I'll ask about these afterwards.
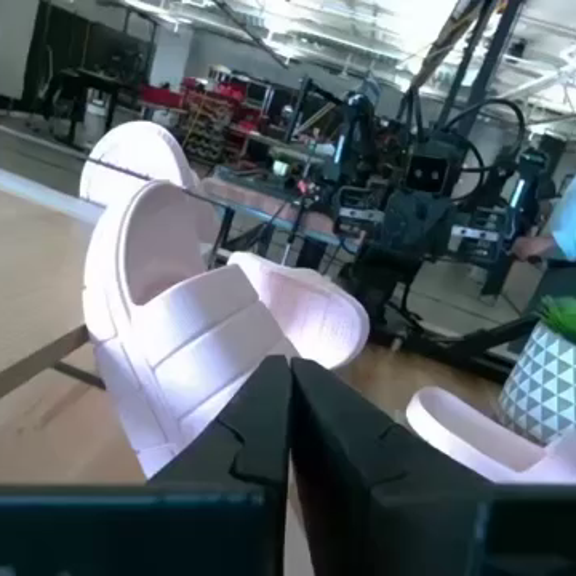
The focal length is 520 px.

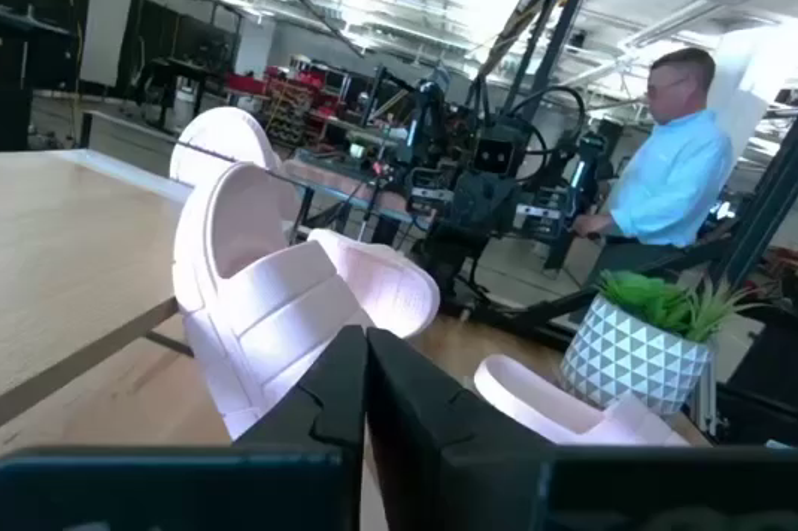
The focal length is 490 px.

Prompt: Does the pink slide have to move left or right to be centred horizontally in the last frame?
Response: right

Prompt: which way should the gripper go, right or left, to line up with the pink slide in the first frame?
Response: left

